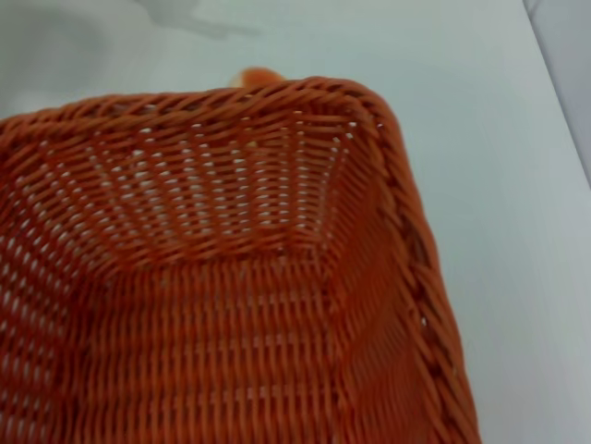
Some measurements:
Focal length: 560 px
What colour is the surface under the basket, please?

The surface is a pale, greyish white.

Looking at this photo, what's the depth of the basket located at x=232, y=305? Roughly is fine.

38 centimetres.

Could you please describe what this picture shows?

An empty reddish-orange woven basket sits on a pale surface, with a small blurry orange item partly hidden behind its far rim.

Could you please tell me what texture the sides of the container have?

A woven, wicker-like texture

